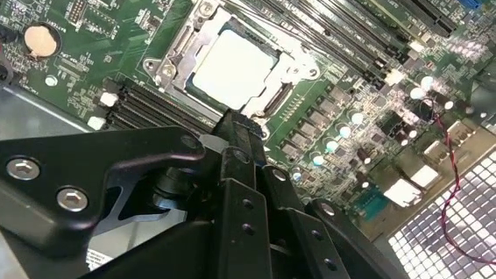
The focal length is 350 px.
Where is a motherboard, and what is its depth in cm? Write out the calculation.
Position in the image: (343, 44)
Endpoints: (17, 80), (478, 80)
Size in pixels = 478 - 17 = 461 px
Real size: about 32.1 cm
Distance from the camera = focal length * real size / size in pixels = 350 * 32.1 / 461 = 24.4 cm
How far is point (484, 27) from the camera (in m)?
0.222
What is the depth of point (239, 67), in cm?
22.7
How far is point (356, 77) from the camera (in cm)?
23.8
